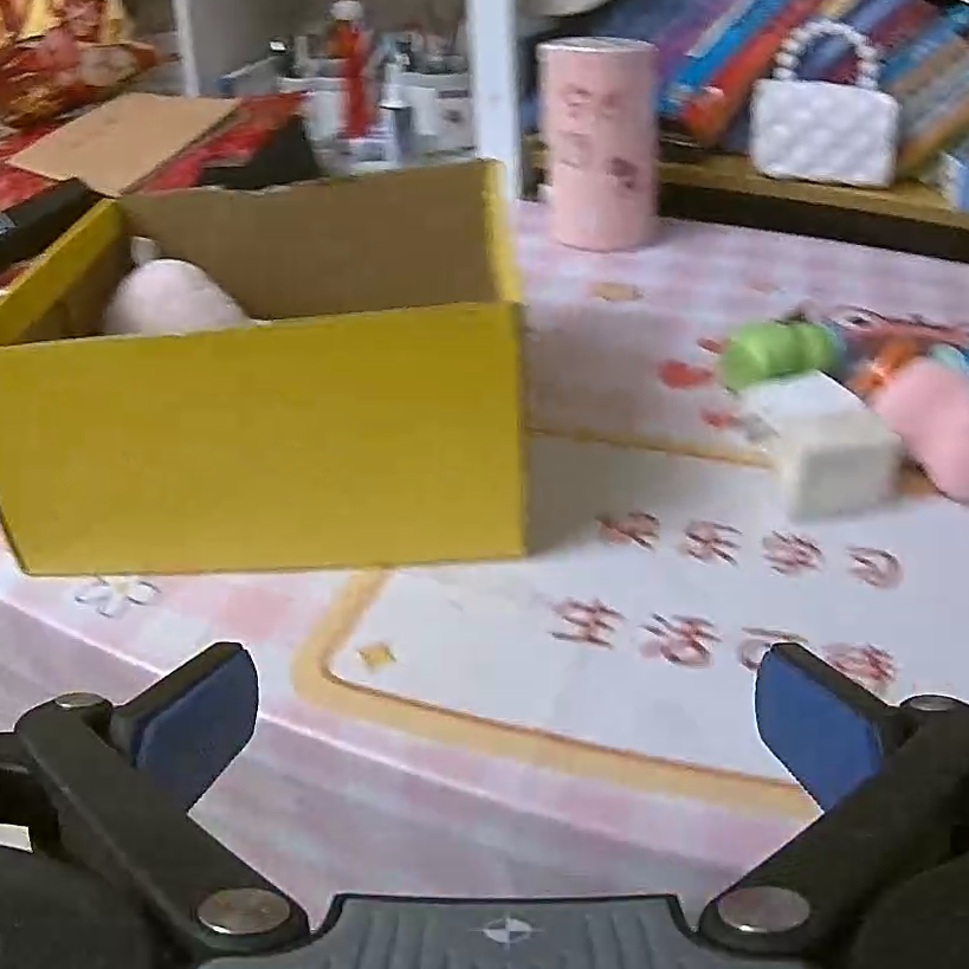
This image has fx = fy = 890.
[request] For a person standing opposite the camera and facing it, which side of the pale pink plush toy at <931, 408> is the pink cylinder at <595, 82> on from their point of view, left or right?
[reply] right
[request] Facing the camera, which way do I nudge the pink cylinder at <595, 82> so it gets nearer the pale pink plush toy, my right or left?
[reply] left
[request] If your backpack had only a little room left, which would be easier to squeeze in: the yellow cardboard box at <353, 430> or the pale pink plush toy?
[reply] the pale pink plush toy
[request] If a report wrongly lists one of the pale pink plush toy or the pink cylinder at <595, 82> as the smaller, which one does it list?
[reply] the pink cylinder
